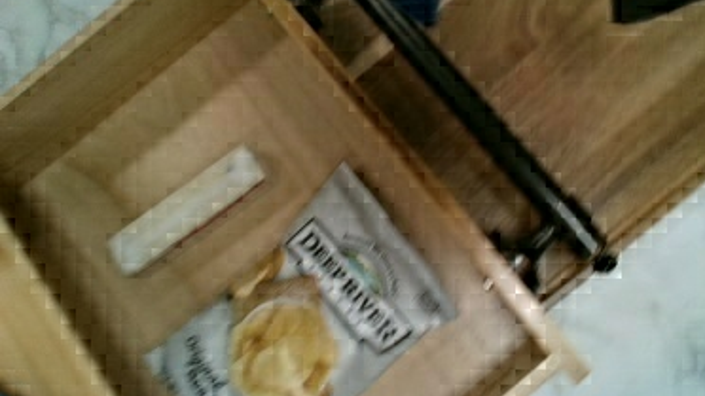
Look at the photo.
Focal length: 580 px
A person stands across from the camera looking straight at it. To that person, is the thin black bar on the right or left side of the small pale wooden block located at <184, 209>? Left
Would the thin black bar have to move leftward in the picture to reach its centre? Yes
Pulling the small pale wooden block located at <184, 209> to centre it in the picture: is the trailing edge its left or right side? Left
